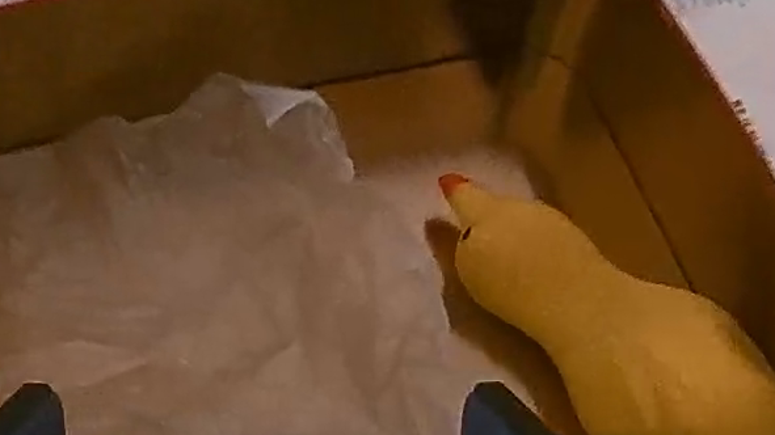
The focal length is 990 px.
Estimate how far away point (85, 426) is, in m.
0.21
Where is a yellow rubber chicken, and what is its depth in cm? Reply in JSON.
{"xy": [656, 363], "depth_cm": 19.0}
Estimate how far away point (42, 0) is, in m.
0.21
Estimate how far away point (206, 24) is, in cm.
23.4
